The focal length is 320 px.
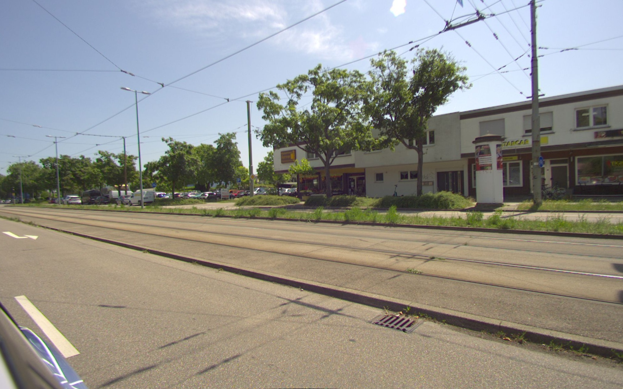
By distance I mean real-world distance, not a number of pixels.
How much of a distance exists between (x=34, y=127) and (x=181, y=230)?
552 inches

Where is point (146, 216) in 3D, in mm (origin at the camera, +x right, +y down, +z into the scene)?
(-11242, 1597, 22767)

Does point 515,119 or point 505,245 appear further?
point 515,119

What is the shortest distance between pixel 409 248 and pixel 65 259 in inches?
332

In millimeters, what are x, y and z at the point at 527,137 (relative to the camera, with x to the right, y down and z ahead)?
(15821, -3887, 23220)

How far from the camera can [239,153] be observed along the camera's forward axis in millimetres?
46796

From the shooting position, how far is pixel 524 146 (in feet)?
76.6

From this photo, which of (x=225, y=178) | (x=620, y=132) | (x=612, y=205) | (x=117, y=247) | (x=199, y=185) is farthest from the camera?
(x=199, y=185)

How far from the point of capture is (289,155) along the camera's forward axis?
38706 mm

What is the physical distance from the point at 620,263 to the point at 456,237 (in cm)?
362

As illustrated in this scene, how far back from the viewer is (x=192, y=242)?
9872 millimetres

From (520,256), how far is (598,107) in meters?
21.7

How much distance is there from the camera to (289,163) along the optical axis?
3873 centimetres

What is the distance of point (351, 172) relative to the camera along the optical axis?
35465 millimetres

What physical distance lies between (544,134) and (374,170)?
14651 mm

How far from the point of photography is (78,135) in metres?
21.4

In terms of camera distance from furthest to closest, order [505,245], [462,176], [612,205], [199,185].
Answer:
[199,185] → [462,176] → [612,205] → [505,245]

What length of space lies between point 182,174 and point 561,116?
41204 mm

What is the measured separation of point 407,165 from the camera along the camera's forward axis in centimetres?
3100

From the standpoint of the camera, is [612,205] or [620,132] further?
[620,132]

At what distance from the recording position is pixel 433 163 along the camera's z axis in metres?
29.4

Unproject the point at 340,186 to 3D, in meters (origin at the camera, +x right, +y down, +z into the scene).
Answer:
(3.86, -0.78, 37.09)

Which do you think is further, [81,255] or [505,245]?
[81,255]
